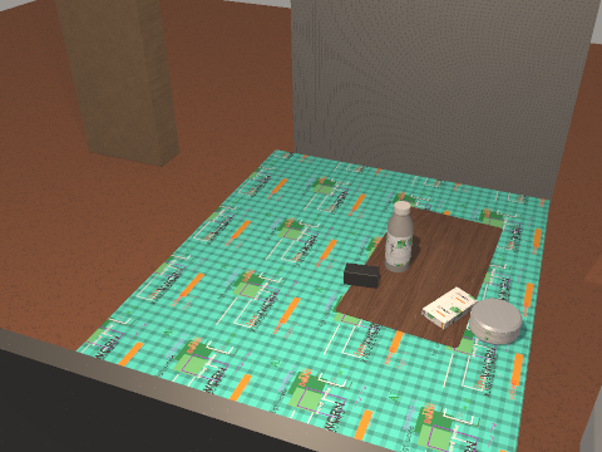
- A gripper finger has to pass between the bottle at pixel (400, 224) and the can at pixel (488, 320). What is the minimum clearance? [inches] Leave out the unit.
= 6.5
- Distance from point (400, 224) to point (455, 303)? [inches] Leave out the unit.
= 6.8
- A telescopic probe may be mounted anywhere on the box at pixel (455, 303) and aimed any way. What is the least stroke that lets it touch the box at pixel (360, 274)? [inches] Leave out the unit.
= 4.0
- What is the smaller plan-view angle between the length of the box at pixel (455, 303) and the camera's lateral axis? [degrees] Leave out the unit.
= 39
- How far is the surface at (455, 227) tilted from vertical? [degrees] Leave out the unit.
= 90
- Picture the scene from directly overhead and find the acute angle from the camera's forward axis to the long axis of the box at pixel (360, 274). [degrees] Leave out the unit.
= 76
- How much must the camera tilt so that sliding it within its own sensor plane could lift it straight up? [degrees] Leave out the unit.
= 34
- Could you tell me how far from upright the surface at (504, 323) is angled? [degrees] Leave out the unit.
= 88
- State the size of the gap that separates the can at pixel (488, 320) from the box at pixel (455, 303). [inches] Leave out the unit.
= 0.4
